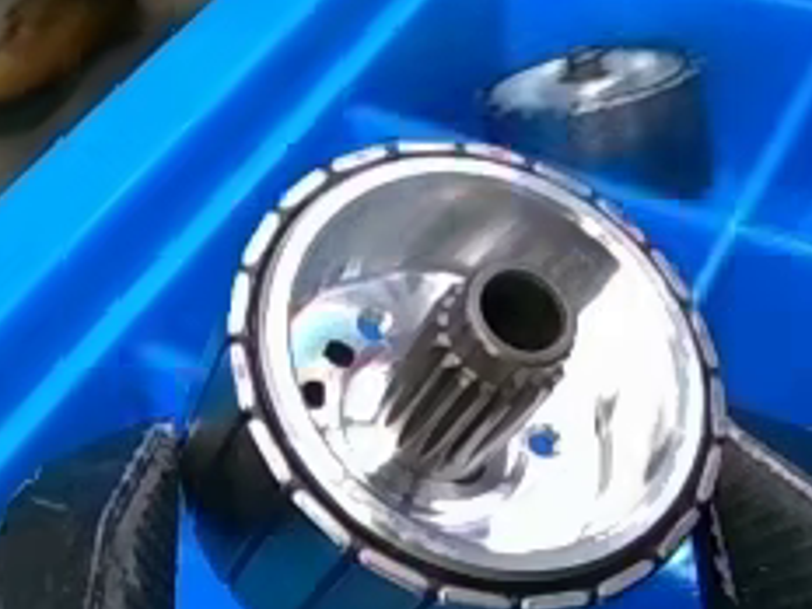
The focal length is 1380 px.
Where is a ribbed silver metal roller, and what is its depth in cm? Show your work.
Location: (453, 435)
Opposite edges: (220, 348), (709, 499)
Apparent size = sqrt((709 - 220)^2 + (499 - 348)^2) = 512 px
Actual size ≈ 3.3 cm
Distance from the camera = focal length * actual size / apparent size = 1380 * 3.3 / 512 = 8.9 cm
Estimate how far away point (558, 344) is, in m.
0.087
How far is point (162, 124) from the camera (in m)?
0.160
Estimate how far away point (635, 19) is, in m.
0.211
